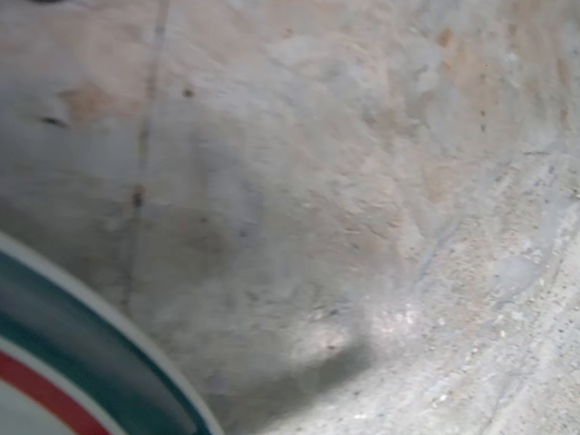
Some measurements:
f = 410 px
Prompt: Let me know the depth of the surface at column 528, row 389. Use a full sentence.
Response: From the look of it, the surface at column 528, row 389 is 14.2 centimetres from the camera.

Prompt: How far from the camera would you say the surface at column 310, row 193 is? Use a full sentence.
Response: The camera depth at the surface at column 310, row 193 is 11.3 centimetres.

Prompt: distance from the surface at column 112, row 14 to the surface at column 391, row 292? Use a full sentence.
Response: The actual distance between the surface at column 112, row 14 and the surface at column 391, row 292 is close to 9.2 centimetres.

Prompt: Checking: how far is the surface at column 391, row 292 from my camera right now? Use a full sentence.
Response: The image puts the surface at column 391, row 292 at a depth of 12.2 centimetres.

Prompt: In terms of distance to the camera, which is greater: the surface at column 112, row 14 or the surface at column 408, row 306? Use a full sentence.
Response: Of the surface at column 112, row 14 and the surface at column 408, row 306, the camera is farther from the surface at column 408, row 306.

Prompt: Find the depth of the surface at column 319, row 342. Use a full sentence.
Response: The z-distance from the camera to the surface at column 319, row 342 is 11.7 centimetres.

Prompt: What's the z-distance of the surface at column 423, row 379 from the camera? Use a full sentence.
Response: The distance between the lens and the surface at column 423, row 379 is 12.8 centimetres.

